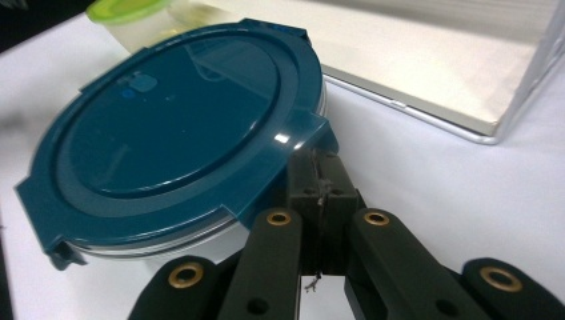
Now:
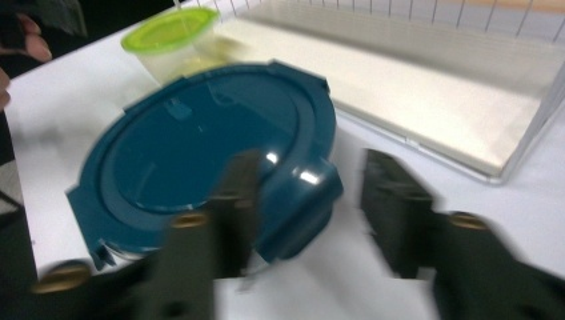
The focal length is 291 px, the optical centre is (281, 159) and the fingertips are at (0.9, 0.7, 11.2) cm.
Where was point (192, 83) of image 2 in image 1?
[157, 51]
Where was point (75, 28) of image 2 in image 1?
[13, 2]
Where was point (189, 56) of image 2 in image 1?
[164, 26]
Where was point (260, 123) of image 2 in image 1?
[236, 86]
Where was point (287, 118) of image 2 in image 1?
[265, 76]
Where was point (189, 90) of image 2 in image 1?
[155, 59]
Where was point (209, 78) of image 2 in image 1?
[174, 41]
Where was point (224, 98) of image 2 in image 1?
[195, 64]
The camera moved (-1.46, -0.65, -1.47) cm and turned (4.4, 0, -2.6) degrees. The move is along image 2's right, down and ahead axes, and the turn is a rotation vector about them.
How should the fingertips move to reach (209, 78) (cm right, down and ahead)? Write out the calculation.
In image 1: (174, 41)
Lens distortion: small
Corrected for the turn = (174, 41) rotated by (-4.4, 0, 2.6) degrees = (182, 62)
Disparity in x = 182 - 209 = -27 px
Pixels from centre = 182 - 281 = -99 px
Depth = (focal length * move right - pixels from centre * move ahead) / disparity = (291 * (-1.46) - (-99) * (-1.47)) / (-27) = (-424.86 - 145.53) / (-27) = -570.39 / (-27) = 21.1 cm
Right of the camera = (x - centre x) * depth / focal length = (209 - 281) * 21.1 / 291 = -5.2 cm
Down from the camera = (y - centre y) * depth / focal length = (78 - 159) * 21.1 / 291 = -5.9 cm
From the fingertips = (right, down, depth) - fingertips = (-5.2, -5.9, 21.1) - (0.9, 0.7, 11.2) = (-6.1, -6.6, 9.9) cm
Between the fingers? no
